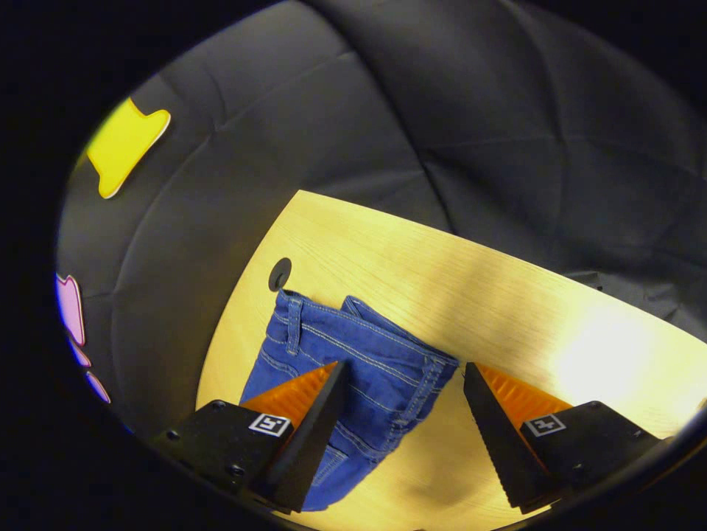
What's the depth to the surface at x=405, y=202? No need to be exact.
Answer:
16 in.
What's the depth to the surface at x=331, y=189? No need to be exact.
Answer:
14 in.
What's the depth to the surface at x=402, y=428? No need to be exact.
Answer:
5 in.
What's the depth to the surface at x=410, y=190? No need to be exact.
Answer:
16 in.
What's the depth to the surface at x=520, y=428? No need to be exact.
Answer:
2 in.
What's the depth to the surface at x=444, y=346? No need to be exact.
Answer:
6 in.
